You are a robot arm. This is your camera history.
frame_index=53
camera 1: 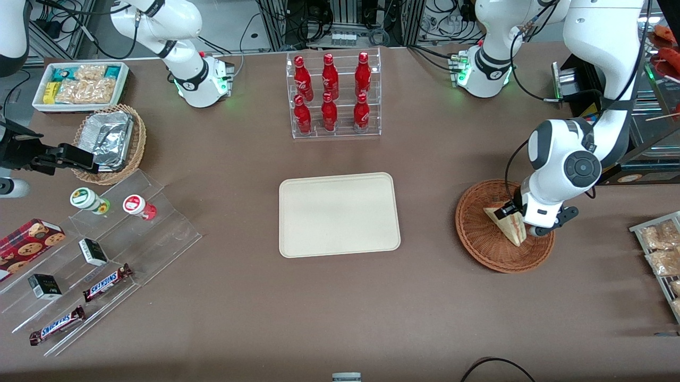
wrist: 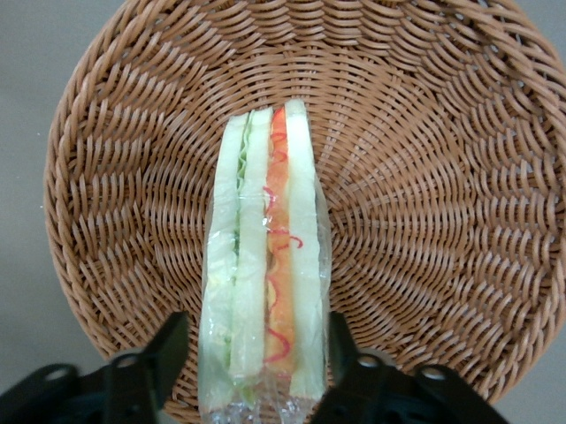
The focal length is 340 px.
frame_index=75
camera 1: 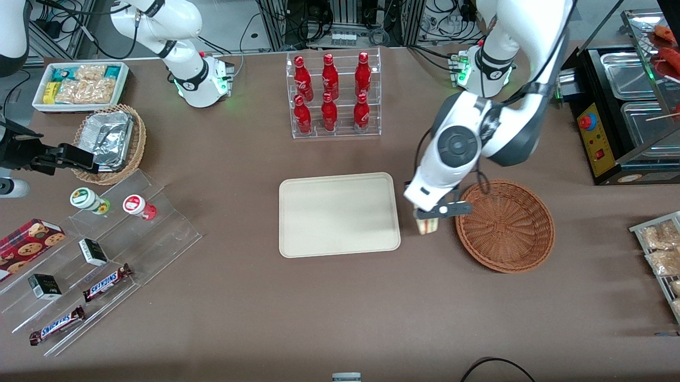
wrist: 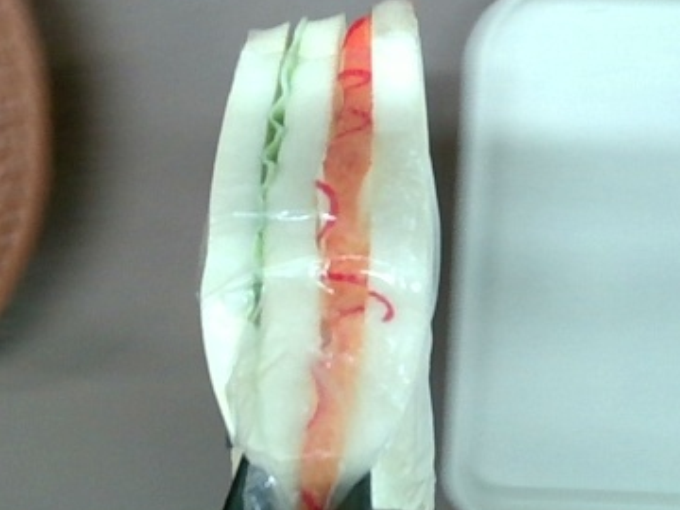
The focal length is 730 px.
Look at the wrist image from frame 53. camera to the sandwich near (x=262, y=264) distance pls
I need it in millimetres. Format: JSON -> {"value_mm": 141}
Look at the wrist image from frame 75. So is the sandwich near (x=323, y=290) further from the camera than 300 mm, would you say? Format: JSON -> {"value": false}
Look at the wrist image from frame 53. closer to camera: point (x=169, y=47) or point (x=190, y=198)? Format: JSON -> {"value": "point (x=169, y=47)"}
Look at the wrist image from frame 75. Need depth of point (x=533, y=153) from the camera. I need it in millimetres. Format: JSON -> {"value_mm": 321}
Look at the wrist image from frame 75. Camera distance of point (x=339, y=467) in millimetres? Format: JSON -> {"value_mm": 135}
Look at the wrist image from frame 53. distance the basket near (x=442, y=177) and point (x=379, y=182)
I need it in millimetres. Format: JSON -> {"value_mm": 38}
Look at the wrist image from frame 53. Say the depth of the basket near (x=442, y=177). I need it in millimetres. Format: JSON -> {"value_mm": 209}
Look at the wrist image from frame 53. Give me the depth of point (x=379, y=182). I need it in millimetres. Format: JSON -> {"value_mm": 213}
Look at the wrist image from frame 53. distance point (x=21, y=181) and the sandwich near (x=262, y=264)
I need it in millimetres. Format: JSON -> {"value_mm": 218}
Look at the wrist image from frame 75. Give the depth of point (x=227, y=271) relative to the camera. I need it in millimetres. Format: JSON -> {"value_mm": 157}
